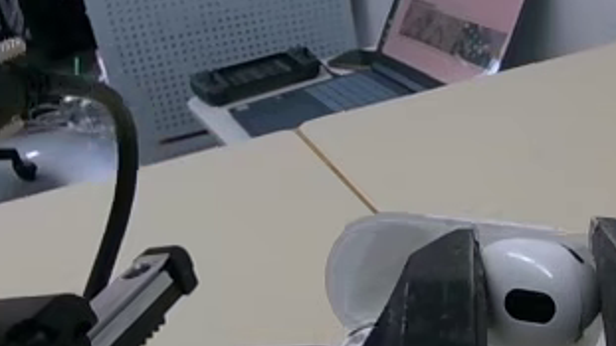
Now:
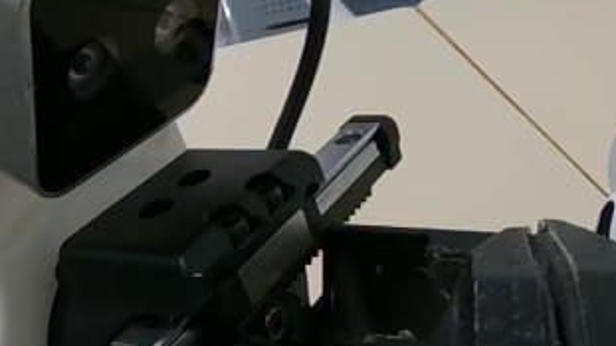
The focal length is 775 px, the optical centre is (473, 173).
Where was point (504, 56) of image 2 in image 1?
[381, 176]
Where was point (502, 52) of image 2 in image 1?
[379, 172]
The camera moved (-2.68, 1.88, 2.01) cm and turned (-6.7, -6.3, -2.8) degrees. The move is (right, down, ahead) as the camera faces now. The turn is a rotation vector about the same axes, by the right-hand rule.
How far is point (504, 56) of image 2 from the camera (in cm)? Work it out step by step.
Same point in image 1: (381, 176)
Lens distortion: small
Without the rotation = (381, 176) rotated by (6.7, 6.3, 2.8) degrees = (469, 83)
Disparity in x = 469 − 504 = -35 px
Pixels from centre = 469 − 473 = -4 px
Depth = (focal length × move right − pixels from centre × move ahead) ÷ disparity = (775 × (-2.68) − (-4) × 2.01) ÷ (-35) = (-2077 − (-8.04)) ÷ (-35) = -2068.96 ÷ (-35) = 59.1 cm
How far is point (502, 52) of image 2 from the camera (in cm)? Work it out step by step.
Same point in image 1: (379, 172)
Lens distortion: small
Without the rotation = (379, 172) rotated by (6.7, 6.3, 2.8) degrees = (467, 79)
Disparity in x = 467 − 502 = -35 px
Pixels from centre = 467 − 473 = -6 px
Depth = (focal length × move right − pixels from centre × move ahead) ÷ disparity = (775 × (-2.68) − (-6) × 2.01) ÷ (-35) = (-2077 − (-12.06)) ÷ (-35) = -2064.94 ÷ (-35) = 59.0 cm
